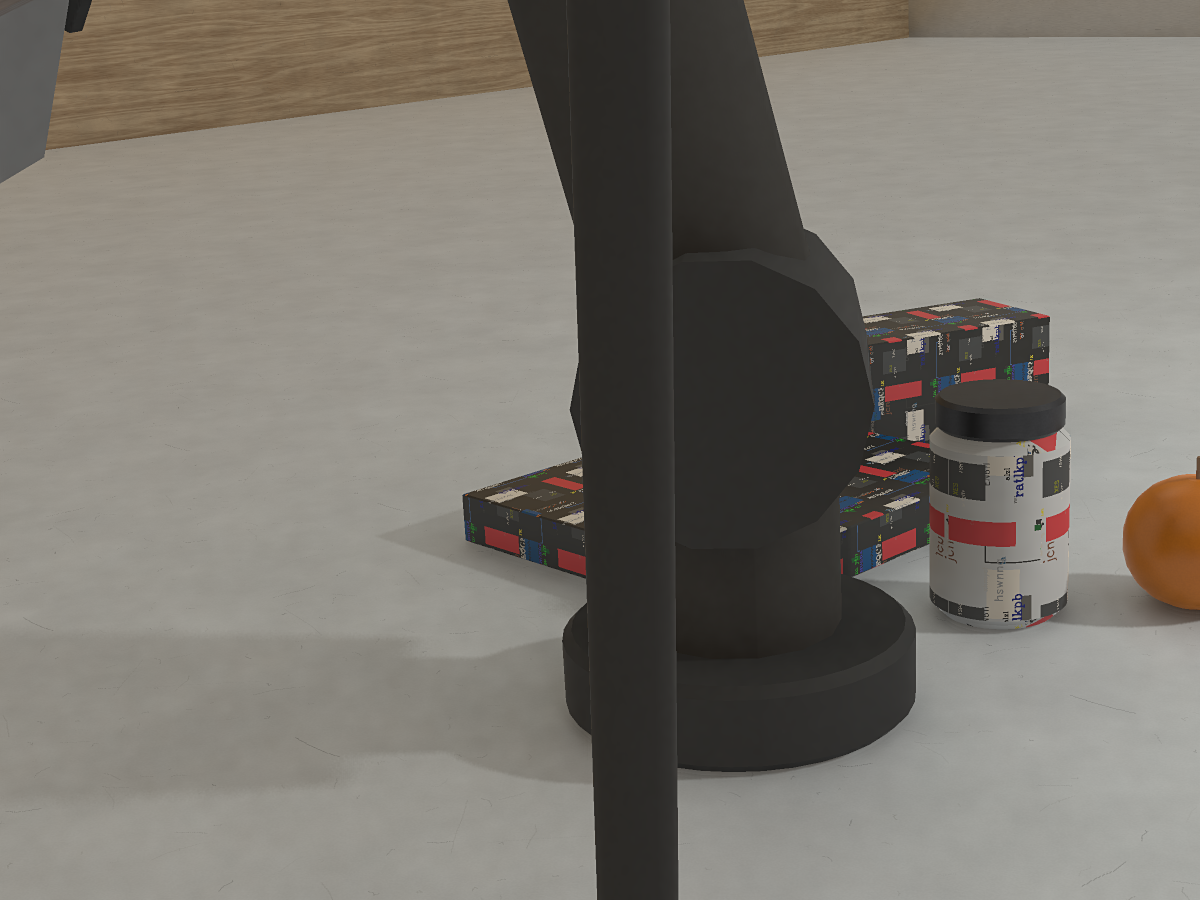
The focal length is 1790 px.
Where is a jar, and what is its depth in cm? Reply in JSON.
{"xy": [999, 503], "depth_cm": 77.3}
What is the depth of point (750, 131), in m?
0.65
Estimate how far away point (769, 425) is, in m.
0.64
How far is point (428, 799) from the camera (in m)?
0.67
